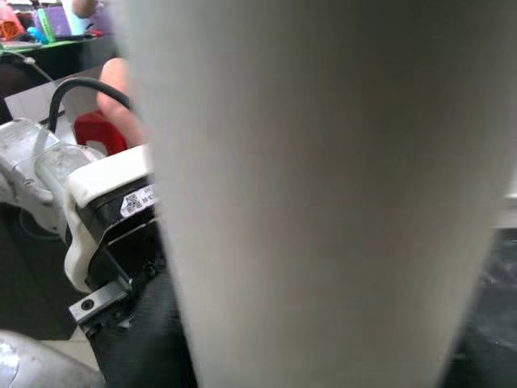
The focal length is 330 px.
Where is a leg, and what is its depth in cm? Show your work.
Position in the image: (314, 194)
Edge pixels: (157, 193), (504, 193)
Size in pixels = 504 - 157 = 347 px
Actual size ~ 5.4 cm
Depth = focal length * actual size / size in pixels = 330 * 5.4 / 347 = 5.1 cm
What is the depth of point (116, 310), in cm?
13.9
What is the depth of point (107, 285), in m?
0.142
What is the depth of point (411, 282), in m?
0.054
